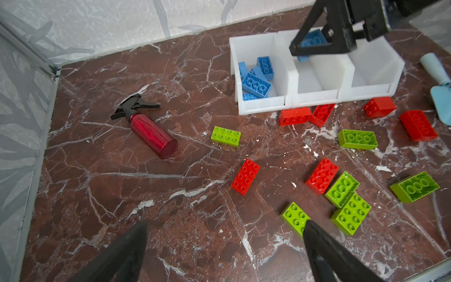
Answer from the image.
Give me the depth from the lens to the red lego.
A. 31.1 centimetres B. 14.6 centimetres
A
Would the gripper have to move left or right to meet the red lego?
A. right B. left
A
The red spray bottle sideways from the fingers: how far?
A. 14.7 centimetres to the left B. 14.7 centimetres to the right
A
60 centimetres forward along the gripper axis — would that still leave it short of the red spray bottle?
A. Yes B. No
B
